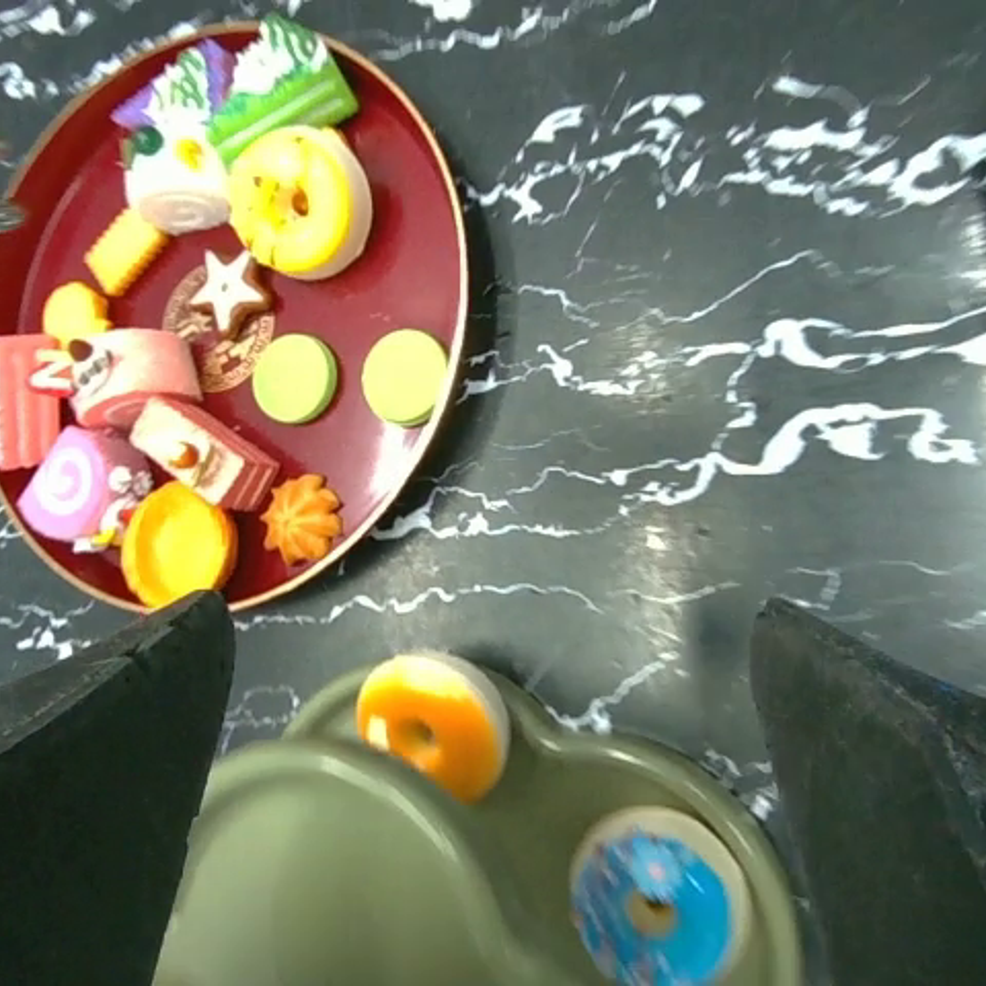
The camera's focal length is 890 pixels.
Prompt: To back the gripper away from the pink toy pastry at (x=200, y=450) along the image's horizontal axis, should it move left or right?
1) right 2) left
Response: 1

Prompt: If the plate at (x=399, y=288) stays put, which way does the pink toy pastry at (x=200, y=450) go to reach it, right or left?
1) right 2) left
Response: 1

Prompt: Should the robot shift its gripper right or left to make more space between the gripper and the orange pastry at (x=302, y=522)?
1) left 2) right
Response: 2

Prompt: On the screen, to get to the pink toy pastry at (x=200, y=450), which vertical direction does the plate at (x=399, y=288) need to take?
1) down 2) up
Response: 1

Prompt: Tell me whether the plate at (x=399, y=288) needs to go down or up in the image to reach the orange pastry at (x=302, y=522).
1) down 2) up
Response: 1

